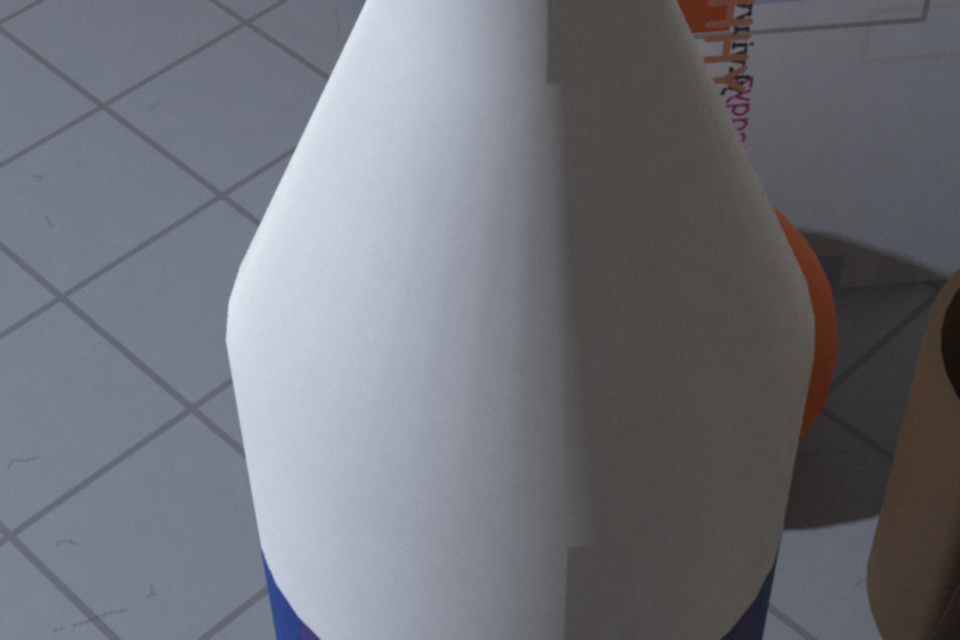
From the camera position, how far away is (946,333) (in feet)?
1.274

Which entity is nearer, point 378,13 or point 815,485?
point 378,13

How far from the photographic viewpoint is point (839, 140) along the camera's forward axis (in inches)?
17.84

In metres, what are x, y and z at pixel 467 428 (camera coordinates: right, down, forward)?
(-0.001, 0.012, 0.204)

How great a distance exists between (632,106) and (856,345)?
30.1cm

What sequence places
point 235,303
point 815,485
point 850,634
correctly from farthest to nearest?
point 815,485, point 850,634, point 235,303

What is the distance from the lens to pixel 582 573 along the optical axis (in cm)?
21.4

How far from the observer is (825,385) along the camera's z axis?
16.41 inches

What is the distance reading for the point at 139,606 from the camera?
427mm

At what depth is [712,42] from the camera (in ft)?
1.397

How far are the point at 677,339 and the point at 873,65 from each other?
251mm

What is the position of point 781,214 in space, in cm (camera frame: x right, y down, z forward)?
(7.1, -2.5, 42.7)

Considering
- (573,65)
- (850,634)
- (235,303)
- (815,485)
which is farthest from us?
(815,485)

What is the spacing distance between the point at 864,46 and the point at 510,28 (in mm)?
267

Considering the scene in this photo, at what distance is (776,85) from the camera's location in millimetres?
438

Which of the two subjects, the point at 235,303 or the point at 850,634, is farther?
the point at 850,634

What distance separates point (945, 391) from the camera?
359mm

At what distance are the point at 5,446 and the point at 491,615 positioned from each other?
0.883 ft

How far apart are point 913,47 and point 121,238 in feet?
0.730

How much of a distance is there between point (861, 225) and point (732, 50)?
0.242ft

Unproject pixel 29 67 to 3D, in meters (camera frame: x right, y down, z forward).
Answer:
(-0.140, -0.078, 0.563)

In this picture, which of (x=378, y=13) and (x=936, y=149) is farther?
(x=936, y=149)

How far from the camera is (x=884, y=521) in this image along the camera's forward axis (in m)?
0.407
